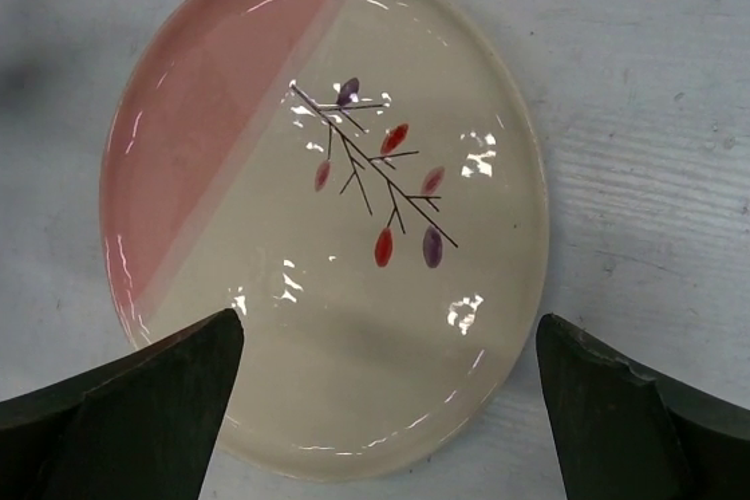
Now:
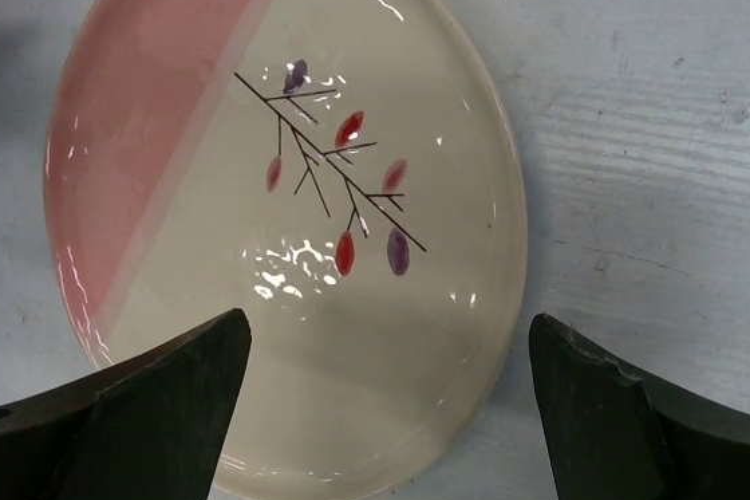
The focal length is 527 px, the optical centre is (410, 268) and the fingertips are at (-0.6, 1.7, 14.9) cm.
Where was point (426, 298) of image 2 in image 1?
[455, 289]
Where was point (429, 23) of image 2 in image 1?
[470, 52]
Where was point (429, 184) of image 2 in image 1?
[463, 189]
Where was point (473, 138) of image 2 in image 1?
[504, 151]
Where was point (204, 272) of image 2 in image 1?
[247, 262]
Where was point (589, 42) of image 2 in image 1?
[604, 76]
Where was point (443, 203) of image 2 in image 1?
[476, 205]
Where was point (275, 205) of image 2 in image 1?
[321, 203]
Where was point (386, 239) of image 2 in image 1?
[422, 235]
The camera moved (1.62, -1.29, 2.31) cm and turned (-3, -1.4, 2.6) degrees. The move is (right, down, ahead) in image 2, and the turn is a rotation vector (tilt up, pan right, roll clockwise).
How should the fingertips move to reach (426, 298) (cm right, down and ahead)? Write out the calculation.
Match in image 1: (455, 289)
Lens distortion: small
Corrected for the turn = (455, 289) rotated by (3, 1.4, -2.6) degrees = (468, 259)
Shift in x = 468 - 426 = 42 px
Pixels from centre = 468 - 410 = 58 px
Depth = (focal length * move right - pixels from centre * move ahead) / shift = (527 * 1.62 - 58 * 2.31) / 42 = (853.74 - 133.98) / 42 = 719.76 / 42 = 17.1 cm
Right of the camera = (x - centre x) * depth / focal length = (426 - 410) * 17.1 / 527 = 0.5 cm
Down from the camera = (y - centre y) * depth / focal length = (298 - 268) * 17.1 / 527 = 1.0 cm
Offset = (right, down, depth) - fingertips = (0.5, 1.0, 17.1) - (-0.6, 1.7, 14.9) = (1.1, -0.7, 2.2) cm
Between the fingers? no
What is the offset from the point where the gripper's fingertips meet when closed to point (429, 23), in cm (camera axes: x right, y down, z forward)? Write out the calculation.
Match in image 1: (470, 52)
Lens distortion: small
Corrected for the turn = (470, 52) rotated by (3, 1.4, -2.6) degrees = (474, 15)
Shift in x = 474 - 429 = 45 px
Pixels from centre = 474 - 410 = 64 px
Depth = (focal length * move right - pixels from centre * move ahead) / shift = (527 * 1.62 - 64 * 2.31) / 45 = (853.74 - 147.84) / 45 = 705.9 / 45 = 15.7 cm
Right of the camera = (x - centre x) * depth / focal length = (429 - 410) * 15.7 / 527 = 0.6 cm
Down from the camera = (y - centre y) * depth / focal length = (23 - 268) * 15.7 / 527 = -7.3 cm
Offset = (right, down, depth) - fingertips = (0.6, -7.3, 15.7) - (-0.6, 1.7, 14.9) = (1.2, -9.0, 0.8) cm
Between the fingers? no
